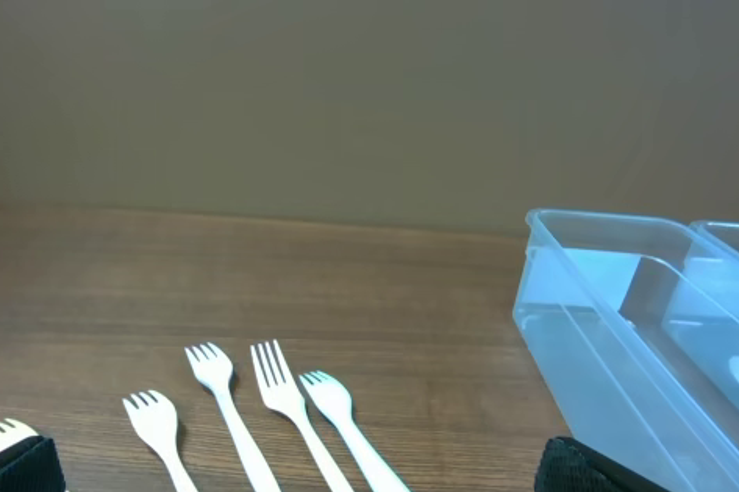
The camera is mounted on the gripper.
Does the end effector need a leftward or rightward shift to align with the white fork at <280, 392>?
left
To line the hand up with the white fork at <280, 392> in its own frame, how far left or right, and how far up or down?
left: 16 mm, down: 152 mm
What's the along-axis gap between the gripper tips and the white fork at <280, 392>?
213 mm
